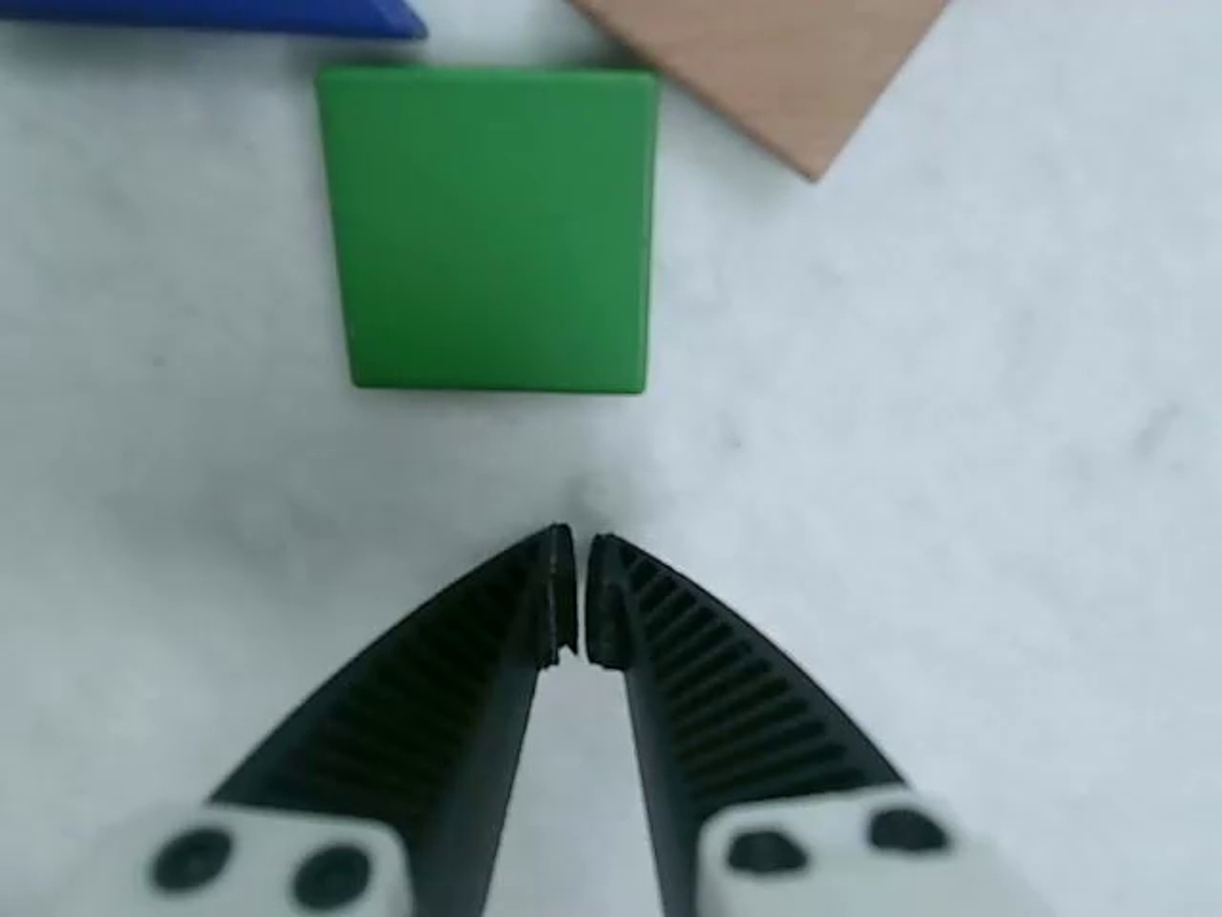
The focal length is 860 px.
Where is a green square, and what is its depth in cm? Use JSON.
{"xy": [493, 190], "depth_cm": 9.5}
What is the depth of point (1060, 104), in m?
0.100
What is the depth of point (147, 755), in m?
0.137
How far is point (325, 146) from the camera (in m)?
0.094
